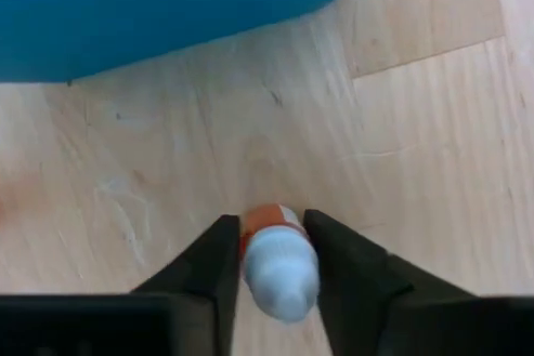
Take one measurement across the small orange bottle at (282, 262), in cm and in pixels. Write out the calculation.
Physical span: about 1.7 cm
Edge pixels: (241, 266), (318, 260)
Span in pixels = sqrt((318 - 241)^2 + (266 - 260)^2) = 77 px
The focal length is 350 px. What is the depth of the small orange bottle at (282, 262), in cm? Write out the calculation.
Distance = focal length * physical span / span in pixels = 350 * 1.7 / 77 = 7.7 cm
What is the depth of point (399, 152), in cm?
11.0
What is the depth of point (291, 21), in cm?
10.7
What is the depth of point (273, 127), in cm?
11.0
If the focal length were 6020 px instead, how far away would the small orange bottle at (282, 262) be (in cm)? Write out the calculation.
Distance = focal length * physical span / span in pixels = 6020 * 1.7 / 77 = 132.9 cm
